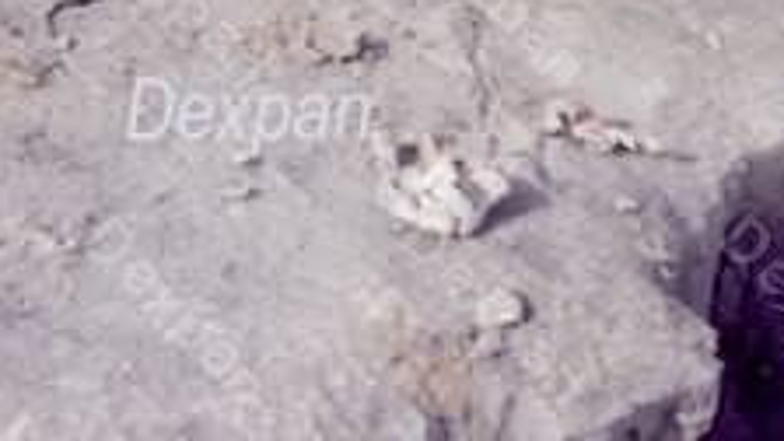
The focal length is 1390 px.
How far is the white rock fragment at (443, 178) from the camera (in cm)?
191.7
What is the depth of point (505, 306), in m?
1.78
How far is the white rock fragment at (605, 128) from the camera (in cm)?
207.0
